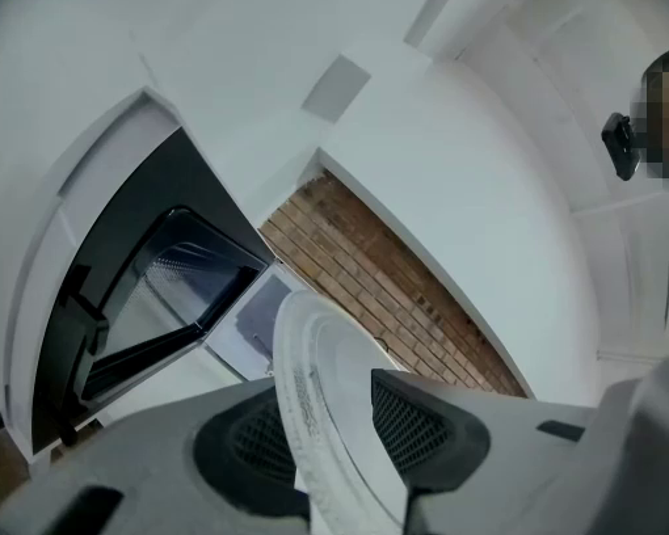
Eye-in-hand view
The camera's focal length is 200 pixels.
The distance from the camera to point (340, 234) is 0.81 m.
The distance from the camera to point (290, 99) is 0.53 m.
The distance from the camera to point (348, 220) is 0.82 m.
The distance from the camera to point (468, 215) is 0.77 m.
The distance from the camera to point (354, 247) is 0.82 m.
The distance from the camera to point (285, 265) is 0.40 m.
